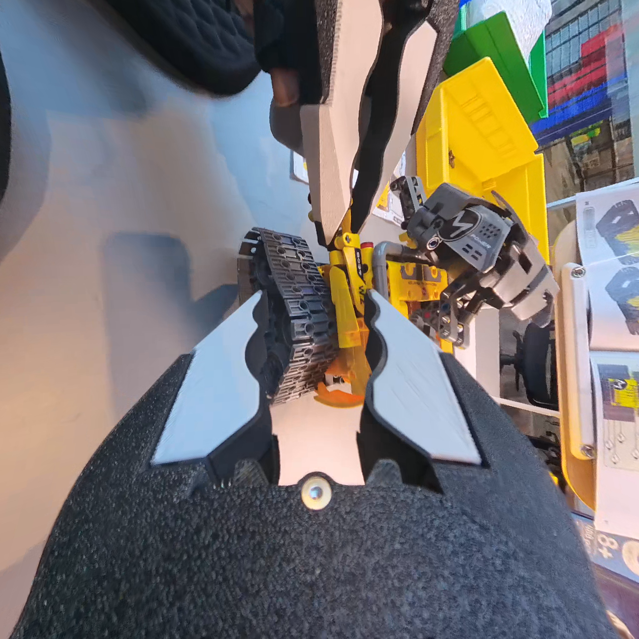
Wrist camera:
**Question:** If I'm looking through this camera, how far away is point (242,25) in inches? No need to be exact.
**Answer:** Maybe 8 in.

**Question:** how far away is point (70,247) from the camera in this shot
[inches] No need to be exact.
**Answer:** About 6 in from the camera.

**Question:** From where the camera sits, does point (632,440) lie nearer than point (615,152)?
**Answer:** Yes

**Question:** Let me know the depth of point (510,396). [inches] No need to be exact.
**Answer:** The camera is 97 in from point (510,396).

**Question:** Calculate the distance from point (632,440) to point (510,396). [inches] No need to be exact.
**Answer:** I'd say 106 in.

